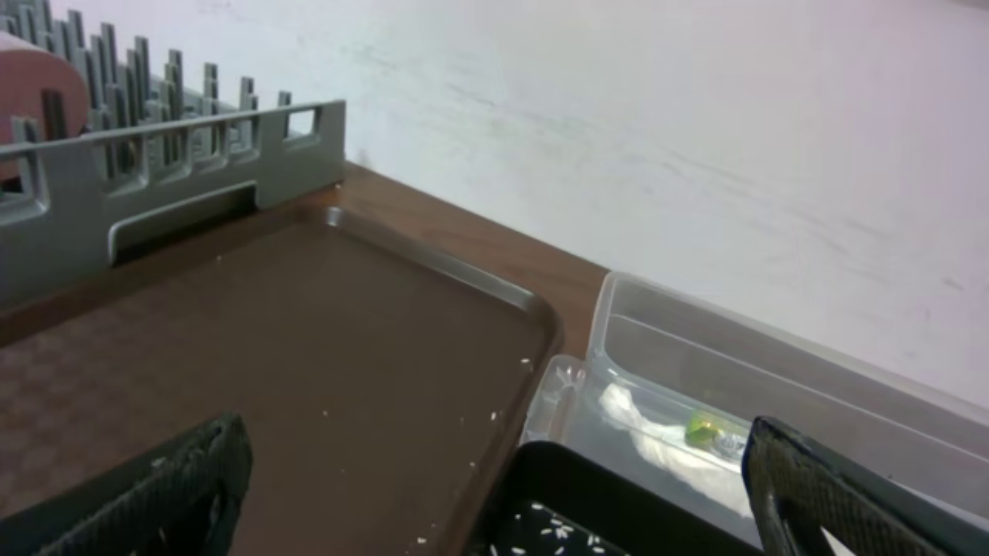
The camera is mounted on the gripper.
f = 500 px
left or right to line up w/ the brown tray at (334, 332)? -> Left.
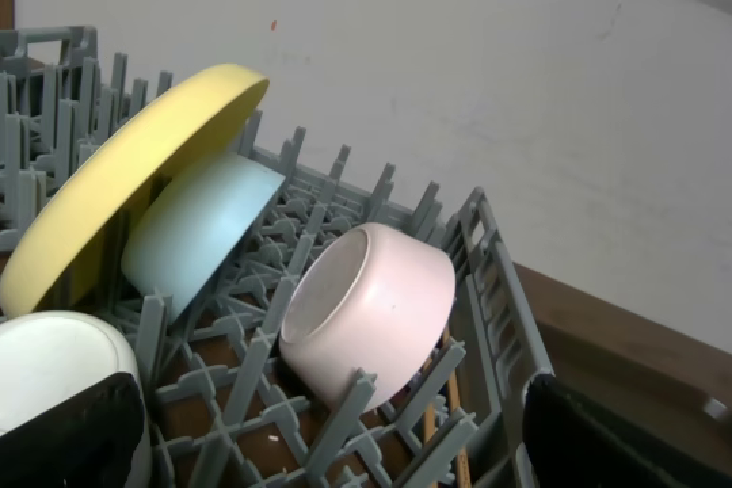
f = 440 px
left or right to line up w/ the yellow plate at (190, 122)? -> Left.
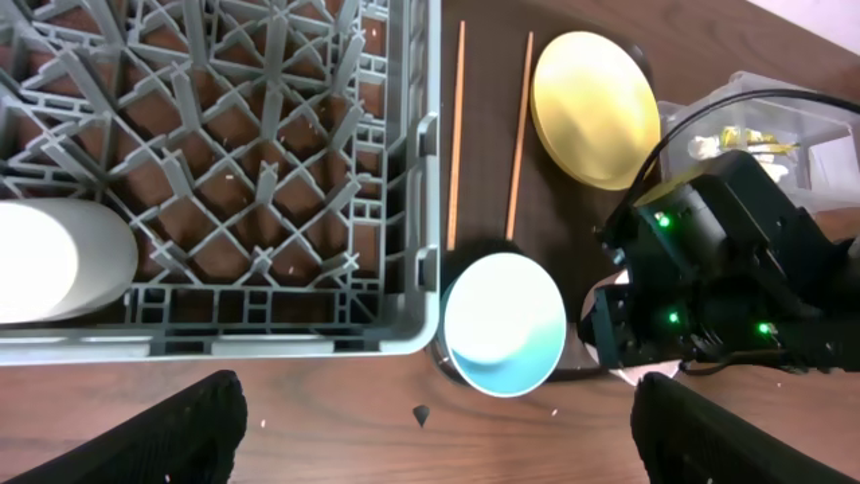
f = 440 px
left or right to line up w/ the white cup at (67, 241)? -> Left.
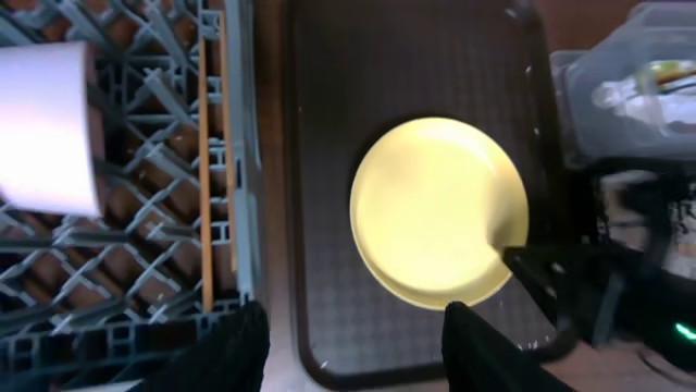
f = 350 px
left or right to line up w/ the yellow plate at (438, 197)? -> Right.
